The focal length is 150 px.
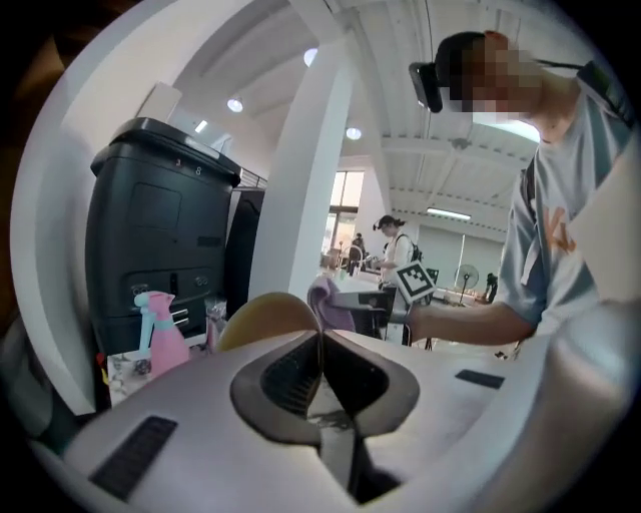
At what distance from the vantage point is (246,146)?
427.7cm

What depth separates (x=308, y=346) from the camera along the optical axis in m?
0.090

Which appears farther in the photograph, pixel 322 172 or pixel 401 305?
pixel 322 172

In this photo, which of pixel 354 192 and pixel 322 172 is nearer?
pixel 322 172

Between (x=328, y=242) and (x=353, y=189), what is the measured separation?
85.48 inches

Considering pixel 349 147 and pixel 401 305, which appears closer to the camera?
pixel 401 305

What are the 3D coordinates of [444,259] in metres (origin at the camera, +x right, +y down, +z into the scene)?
(4.070, 0.101, 4.074)

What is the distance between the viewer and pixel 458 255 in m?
3.833

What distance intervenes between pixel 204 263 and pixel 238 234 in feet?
1.155

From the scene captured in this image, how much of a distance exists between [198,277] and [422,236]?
218.17 inches

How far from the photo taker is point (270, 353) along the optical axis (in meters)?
0.071

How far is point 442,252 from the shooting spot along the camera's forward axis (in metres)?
4.095

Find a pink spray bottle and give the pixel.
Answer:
(156,337)

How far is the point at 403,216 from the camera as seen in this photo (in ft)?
14.745

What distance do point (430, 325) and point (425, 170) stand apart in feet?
10.543

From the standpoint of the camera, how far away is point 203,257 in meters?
0.500

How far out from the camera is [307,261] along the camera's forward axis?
2.064ft

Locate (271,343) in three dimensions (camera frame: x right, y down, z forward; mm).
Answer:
(-28, 53, 83)
